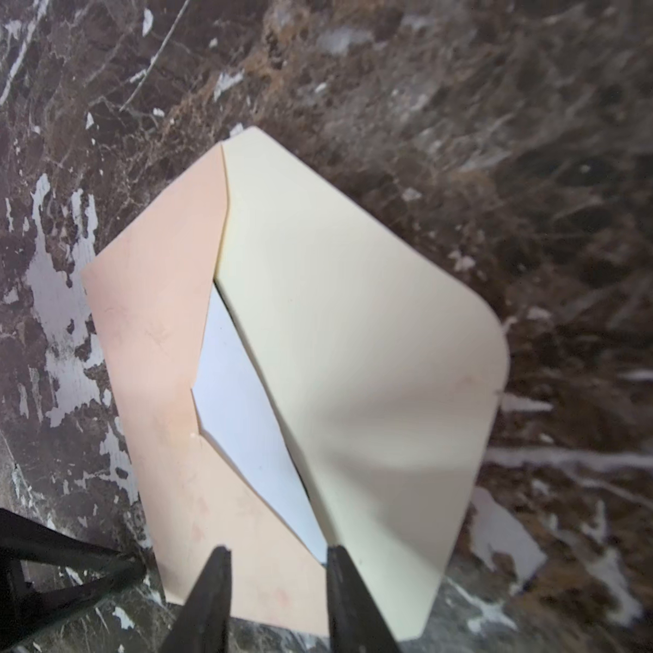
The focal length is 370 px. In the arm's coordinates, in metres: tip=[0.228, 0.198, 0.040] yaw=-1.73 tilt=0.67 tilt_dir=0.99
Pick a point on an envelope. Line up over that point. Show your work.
Envelope: at (375, 350)
Where the gripper would land: (328, 477)
Error right in the image ≈ 0.013 m
Error up in the image ≈ 0.042 m
Image right, in the arm's axes = (cos(yaw), sin(yaw)) = (cos(-1.73), sin(-1.73)) = (-0.159, -0.987)
Image up, in the arm's axes = (-sin(yaw), cos(yaw)) = (0.987, -0.159)
Move = error right × image right + error up × image up = 0.013 × (-0.159, -0.987) + 0.042 × (0.987, -0.159) = (0.039, -0.020) m
Goal = tip + move = (0.228, 0.198) + (0.039, -0.020) = (0.267, 0.178) m
Length of the move = √(0.039² + (-0.020)²) = 0.044 m
Lined up already (within 0.02 m)? 0.044 ≥ 0.02, so no
